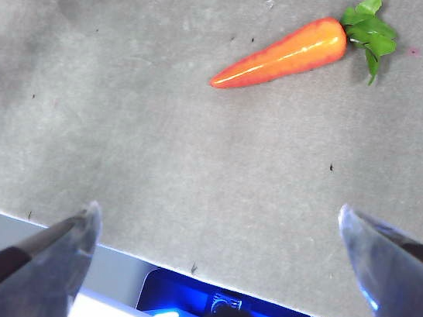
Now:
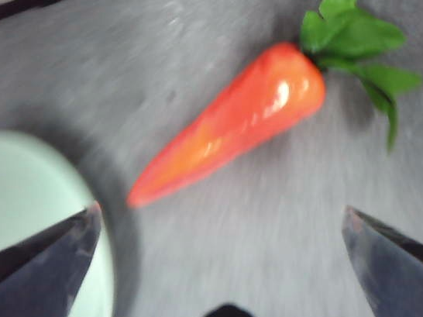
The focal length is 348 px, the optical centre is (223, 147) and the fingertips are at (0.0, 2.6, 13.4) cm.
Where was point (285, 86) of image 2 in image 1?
[326, 37]
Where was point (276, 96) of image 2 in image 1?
[319, 41]
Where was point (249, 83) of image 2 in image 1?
[306, 32]
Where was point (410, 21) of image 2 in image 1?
[402, 34]
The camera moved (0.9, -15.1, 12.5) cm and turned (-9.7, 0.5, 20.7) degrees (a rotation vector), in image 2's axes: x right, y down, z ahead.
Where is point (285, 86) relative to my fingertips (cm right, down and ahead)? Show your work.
Match in image 1: (326, 37)
Lens distortion: small
Corrected for the turn = (326, 37) rotated by (9.7, -0.5, -20.7) degrees = (271, -63)
Shift in y = -63 − 86 = -149 px
Pixels from centre = -63 − 147 = -210 px
Depth = (focal length × move down − pixels from centre × move ahead) / shift = (348 × (-15.1) − (-210) × 12.5) / (-149) = (-5254.8 − (-2625)) / (-149) = -2629.8 / (-149) = 17.6 cm
Right of the camera = (x − centre x) × depth / focal length = (285 − 223) × 17.6 / 348 = 3.1 cm
Down from the camera = (y − centre y) × depth / focal length = (86 − 147) × 17.6 / 348 = -3.1 cm
From the fingertips = (right, down, depth) − fingertips = (3.1, -3.1, 17.6) − (0.0, 2.6, 13.4) = (3.1, -5.7, 4.2) cm
Would the fingertips close on that exact spot? no
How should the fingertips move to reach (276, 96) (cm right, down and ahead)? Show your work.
Match in image 1: (319, 41)
Lens distortion: small
Corrected for the turn = (319, 41) rotated by (9.7, -0.5, -20.7) degrees = (265, -56)
Shift in y = -56 − 96 = -152 px
Pixels from centre = -56 − 147 = -203 px
Depth = (focal length × move down − pixels from centre × move ahead) / shift = (348 × (-15.1) − (-203) × 12.5) / (-152) = (-5254.8 − (-2537.5)) / (-152) = -2717.3 / (-152) = 17.9 cm
Right of the camera = (x − centre x) × depth / focal length = (276 − 223) × 17.9 / 348 = 2.7 cm
Down from the camera = (y − centre y) × depth / focal length = (96 − 147) × 17.9 / 348 = -2.6 cm
From the fingertips = (right, down, depth) − fingertips = (2.7, -2.6, 17.9) − (0.0, 2.6, 13.4) = (2.7, -5.2, 4.5) cm
Would the fingertips close on that exact spot? no
